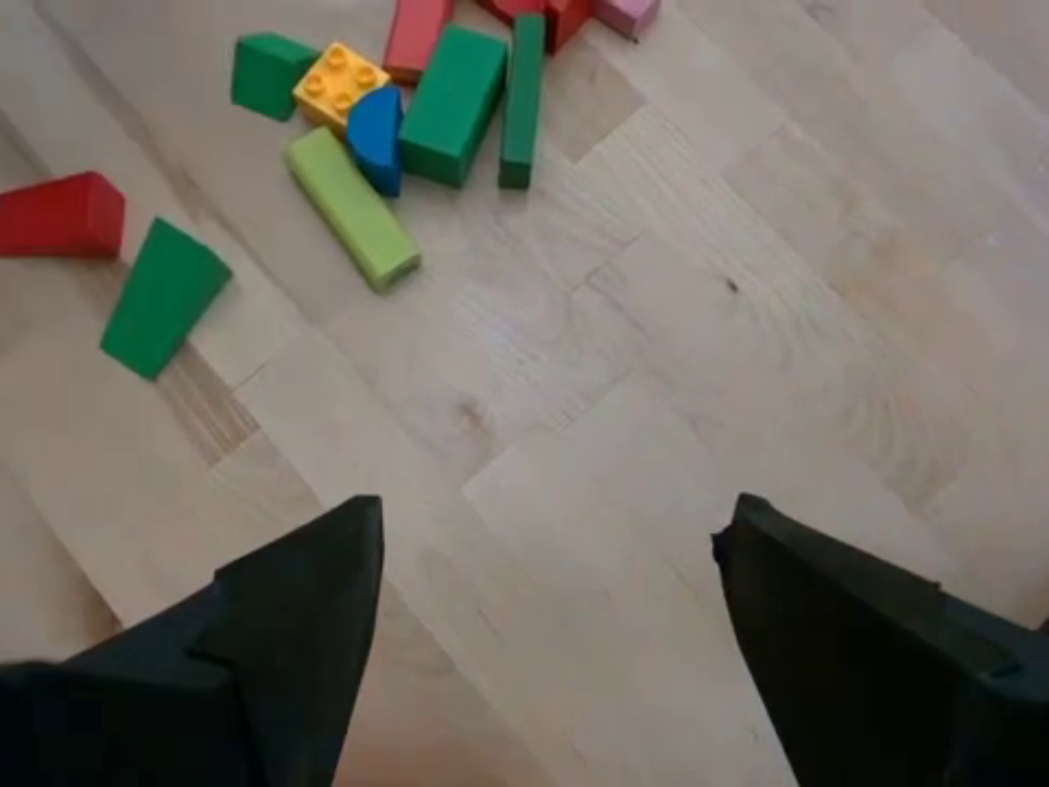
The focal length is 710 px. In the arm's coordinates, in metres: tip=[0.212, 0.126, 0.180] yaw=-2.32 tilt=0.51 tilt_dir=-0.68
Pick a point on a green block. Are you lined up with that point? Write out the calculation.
Green block: pixel (178, 274)
Spot straight below the gripper: (535, 511)
Gap right in the picture ≈ -0.153 m
Gap up in the picture ≈ 0.100 m
Picture right, in the arm's axes = (cos(yaw), sin(yaw)) = (cos(-2.32), sin(-2.32)) = (-0.681, -0.732)
Picture up, in the arm's axes = (-sin(yaw), cos(yaw)) = (0.732, -0.681)
Move = gap right × picture right + gap up × picture up = -0.153 × (-0.681, -0.732) + 0.100 × (0.732, -0.681) = (0.177, 0.044) m
New position = tip + move = (0.212, 0.126) + (0.177, 0.044) = (0.389, 0.170) m
Distance to move = √(0.177² + 0.044²) = 0.182 m
Lined up (within 0.02 m)? 0.182 ≥ 0.02, so no
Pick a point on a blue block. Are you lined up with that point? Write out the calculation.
Blue block: pixel (379, 112)
Spot straight below the gripper: (535, 511)
Gap right in the picture ≈ -0.067 m
Gap up in the picture ≈ 0.171 m
Picture right, in the arm's axes = (cos(yaw), sin(yaw)) = (cos(-2.32), sin(-2.32)) = (-0.681, -0.732)
Picture up, in the arm's axes = (-sin(yaw), cos(yaw)) = (0.732, -0.681)
Move = gap right × picture right + gap up × picture up = -0.067 × (-0.681, -0.732) + 0.171 × (0.732, -0.681) = (0.171, -0.067) m
New position = tip + move = (0.212, 0.126) + (0.171, -0.067) = (0.383, 0.059) m
Distance to move = √(0.171² + (-0.067)²) = 0.184 m
Lined up (within 0.02 m)? 0.184 ≥ 0.02, so no
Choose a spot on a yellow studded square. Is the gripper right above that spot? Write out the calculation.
Yellow studded square: pixel (344, 75)
Spot straight below the gripper: (535, 511)
Gap right in the picture ≈ -0.086 m
Gap up in the picture ≈ 0.193 m
Picture right, in the arm's axes = (cos(yaw), sin(yaw)) = (cos(-2.32), sin(-2.32)) = (-0.681, -0.732)
Picture up, in the arm's axes = (-sin(yaw), cos(yaw)) = (0.732, -0.681)
Move = gap right × picture right + gap up × picture up = -0.086 × (-0.681, -0.732) + 0.193 × (0.732, -0.681) = (0.200, -0.068) m
New position = tip + move = (0.212, 0.126) + (0.200, -0.068) = (0.412, 0.058) m
Distance to move = √(0.200² + (-0.068)²) = 0.211 m
Lined up (within 0.02 m)? 0.211 ≥ 0.02, so no
